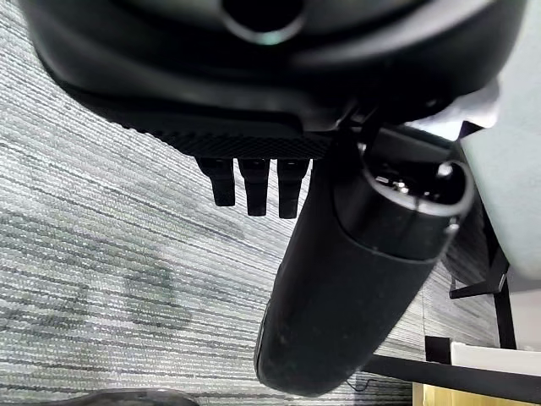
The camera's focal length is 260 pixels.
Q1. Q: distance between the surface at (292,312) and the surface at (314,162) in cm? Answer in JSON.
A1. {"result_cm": 4.0}

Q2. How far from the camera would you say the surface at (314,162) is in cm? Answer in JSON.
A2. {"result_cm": 6.9}

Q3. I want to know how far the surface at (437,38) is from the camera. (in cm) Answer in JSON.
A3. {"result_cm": 3.9}

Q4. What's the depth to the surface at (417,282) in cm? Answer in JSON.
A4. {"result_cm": 5.6}

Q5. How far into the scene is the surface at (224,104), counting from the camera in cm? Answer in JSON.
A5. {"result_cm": 5.1}

